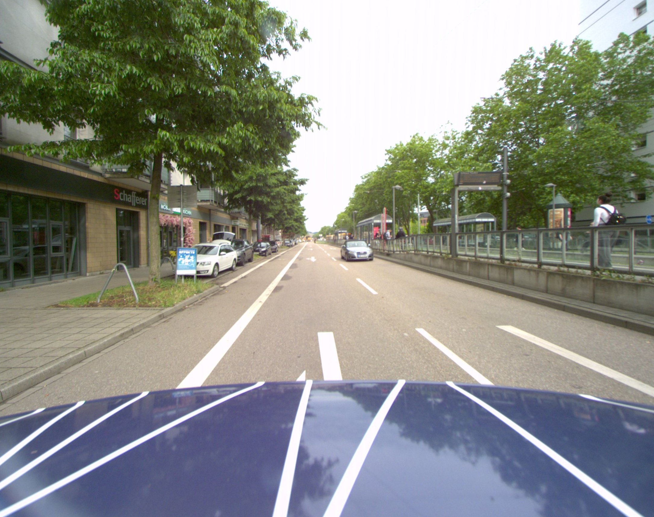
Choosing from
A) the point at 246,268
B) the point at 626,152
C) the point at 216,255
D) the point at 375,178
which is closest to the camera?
the point at 216,255

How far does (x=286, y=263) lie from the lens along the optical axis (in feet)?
61.6

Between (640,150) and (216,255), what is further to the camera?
(640,150)

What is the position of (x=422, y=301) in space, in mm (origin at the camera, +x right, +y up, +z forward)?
(2408, -1078, 7229)

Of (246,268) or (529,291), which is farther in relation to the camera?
(246,268)

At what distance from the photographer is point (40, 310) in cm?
607

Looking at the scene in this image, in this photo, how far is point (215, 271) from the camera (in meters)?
11.6

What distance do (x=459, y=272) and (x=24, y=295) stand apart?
1385 cm

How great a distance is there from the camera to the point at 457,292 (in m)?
8.26

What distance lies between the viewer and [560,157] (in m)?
26.2

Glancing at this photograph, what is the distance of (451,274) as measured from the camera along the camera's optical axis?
10.6 metres

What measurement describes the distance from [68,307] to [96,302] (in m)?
0.65

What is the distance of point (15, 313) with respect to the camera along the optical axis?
579 cm

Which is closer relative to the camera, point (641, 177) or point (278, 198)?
point (278, 198)

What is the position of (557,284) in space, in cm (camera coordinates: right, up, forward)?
(490, -54, 626)

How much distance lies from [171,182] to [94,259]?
26.6 feet

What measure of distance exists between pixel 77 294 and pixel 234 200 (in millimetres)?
16481

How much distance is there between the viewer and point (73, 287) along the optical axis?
9015 millimetres

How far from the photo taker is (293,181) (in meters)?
24.1

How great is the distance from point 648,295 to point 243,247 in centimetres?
1646

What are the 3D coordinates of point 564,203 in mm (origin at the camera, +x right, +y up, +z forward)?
(20310, 4787, 24748)

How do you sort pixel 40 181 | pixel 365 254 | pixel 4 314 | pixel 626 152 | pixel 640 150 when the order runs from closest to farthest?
pixel 4 314
pixel 40 181
pixel 365 254
pixel 626 152
pixel 640 150

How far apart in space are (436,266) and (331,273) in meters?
4.55
